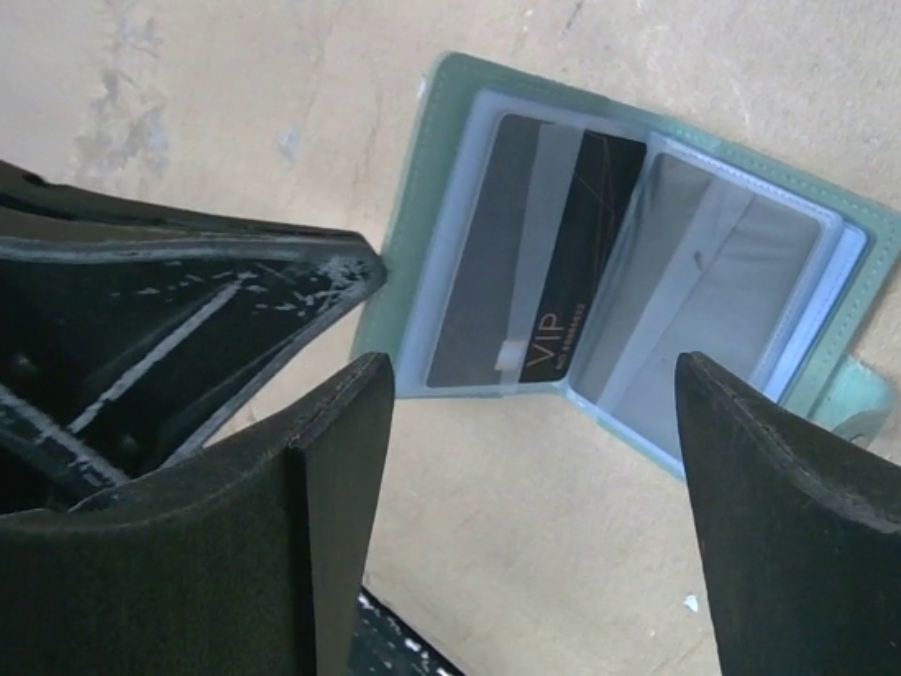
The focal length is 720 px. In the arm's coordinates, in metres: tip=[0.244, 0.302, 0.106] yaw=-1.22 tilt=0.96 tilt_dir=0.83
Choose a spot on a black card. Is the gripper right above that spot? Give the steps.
Black card: at (611, 155)
Spot straight below the gripper: (696, 321)
Gap right in the image: about -0.019 m
Gap up in the image: about 0.052 m
Image right, in the arm's axes = (cos(yaw), sin(yaw)) = (cos(-1.22), sin(-1.22)) = (0.344, -0.939)
Image up, in the arm's axes = (-sin(yaw), cos(yaw)) = (0.939, 0.344)
Move = gap right * image right + gap up * image up = -0.019 * (0.344, -0.939) + 0.052 * (0.939, 0.344) = (0.042, 0.036) m
Goal = tip + move = (0.244, 0.302) + (0.042, 0.036) = (0.286, 0.338) m
Distance to move = sqrt(0.042^2 + 0.036^2) = 0.055 m
Lined up (within 0.02 m)? 0.055 >= 0.02, so no
